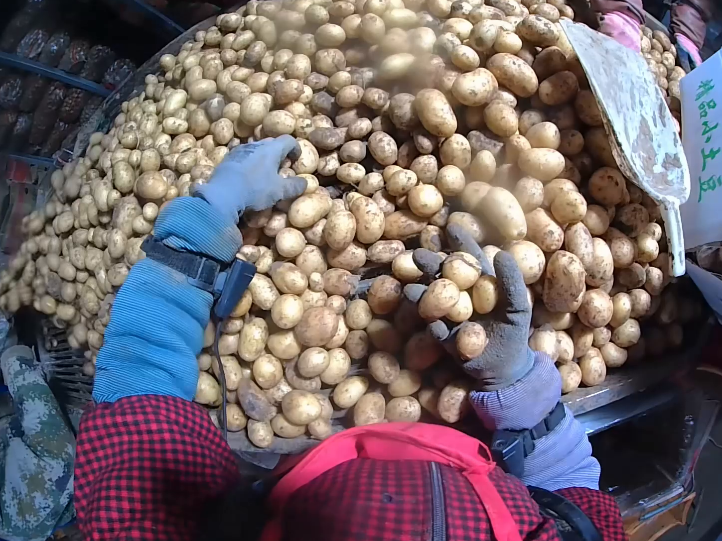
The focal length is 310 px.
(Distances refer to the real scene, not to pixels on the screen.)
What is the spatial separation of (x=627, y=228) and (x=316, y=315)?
442 millimetres

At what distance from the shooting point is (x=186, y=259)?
257mm

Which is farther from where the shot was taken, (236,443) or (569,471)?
(236,443)

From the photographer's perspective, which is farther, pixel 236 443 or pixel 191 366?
pixel 236 443

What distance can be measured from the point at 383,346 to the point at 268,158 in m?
0.28

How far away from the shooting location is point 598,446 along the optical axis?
48.8 cm

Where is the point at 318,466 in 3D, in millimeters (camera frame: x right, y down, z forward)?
(-31, 144, 191)

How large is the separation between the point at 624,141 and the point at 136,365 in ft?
2.04

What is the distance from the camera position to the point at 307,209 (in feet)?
1.25

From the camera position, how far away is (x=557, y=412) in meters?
0.27

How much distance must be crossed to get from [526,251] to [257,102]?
1.366 feet

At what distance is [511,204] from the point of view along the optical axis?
307 millimetres

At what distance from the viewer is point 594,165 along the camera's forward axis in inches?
11.93

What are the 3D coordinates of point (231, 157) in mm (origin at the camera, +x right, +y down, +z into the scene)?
(-151, -135, 320)

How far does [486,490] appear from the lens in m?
0.15

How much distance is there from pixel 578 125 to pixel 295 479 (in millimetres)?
496

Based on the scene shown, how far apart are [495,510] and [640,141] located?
0.47 meters

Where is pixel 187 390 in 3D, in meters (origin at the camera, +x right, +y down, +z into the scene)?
(-0.170, 0.116, 0.249)

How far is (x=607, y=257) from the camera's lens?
284 millimetres

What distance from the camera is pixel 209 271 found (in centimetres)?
27.4
